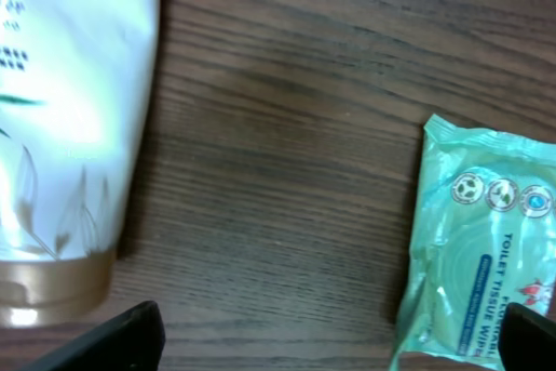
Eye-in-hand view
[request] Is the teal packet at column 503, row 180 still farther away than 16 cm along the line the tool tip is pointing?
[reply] no
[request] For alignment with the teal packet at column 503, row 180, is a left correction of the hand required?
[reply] no
